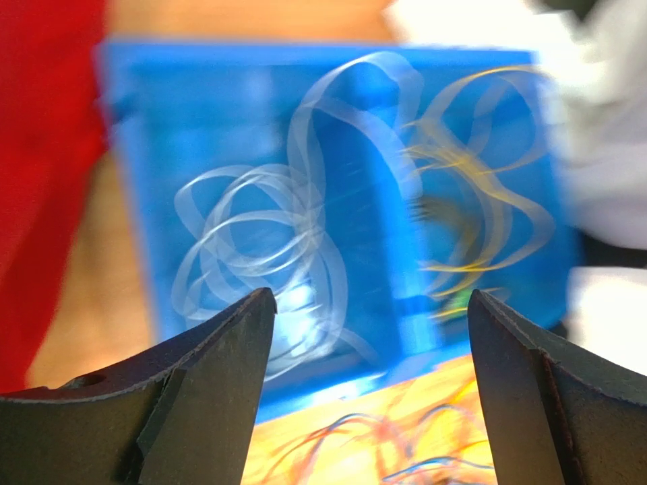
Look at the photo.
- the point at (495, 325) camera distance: 11 centimetres.
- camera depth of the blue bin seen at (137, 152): 24 centimetres.
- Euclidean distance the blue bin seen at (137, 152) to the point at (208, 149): 12 centimetres.
